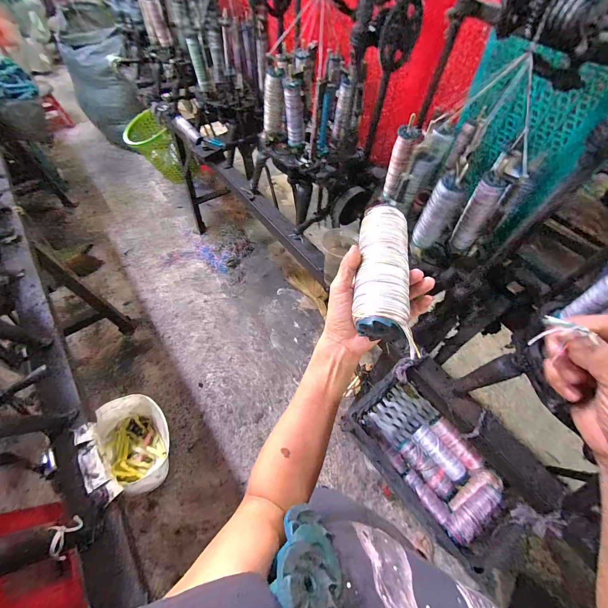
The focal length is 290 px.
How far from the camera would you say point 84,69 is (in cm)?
180.0

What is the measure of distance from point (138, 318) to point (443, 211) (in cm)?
147.7

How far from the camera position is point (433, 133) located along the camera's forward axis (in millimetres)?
591

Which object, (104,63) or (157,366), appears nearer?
(157,366)

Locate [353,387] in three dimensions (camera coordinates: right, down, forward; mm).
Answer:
(162, 275, 951)

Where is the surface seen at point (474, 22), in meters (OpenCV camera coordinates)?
(0.299, -0.493, 0.503)

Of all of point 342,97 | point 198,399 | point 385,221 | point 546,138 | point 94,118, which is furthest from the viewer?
point 94,118

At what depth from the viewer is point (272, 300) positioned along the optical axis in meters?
1.574

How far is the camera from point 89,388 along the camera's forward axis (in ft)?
4.020

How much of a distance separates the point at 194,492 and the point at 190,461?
11.0cm

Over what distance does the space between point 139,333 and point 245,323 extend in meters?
0.525

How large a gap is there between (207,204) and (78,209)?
810 mm

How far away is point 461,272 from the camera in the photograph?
1.936 feet

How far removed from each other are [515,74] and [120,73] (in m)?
1.908

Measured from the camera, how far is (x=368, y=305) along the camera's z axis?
28.8 centimetres

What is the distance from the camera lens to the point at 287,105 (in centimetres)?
73.1

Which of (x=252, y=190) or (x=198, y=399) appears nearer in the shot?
(x=252, y=190)

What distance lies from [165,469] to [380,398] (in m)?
0.608

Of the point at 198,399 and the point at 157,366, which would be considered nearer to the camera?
the point at 198,399

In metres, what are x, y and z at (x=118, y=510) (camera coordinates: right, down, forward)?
(-0.347, 0.386, 0.539)

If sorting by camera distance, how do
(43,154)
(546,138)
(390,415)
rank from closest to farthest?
(546,138)
(390,415)
(43,154)

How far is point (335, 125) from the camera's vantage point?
2.634ft

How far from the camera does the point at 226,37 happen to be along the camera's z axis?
3.174 feet
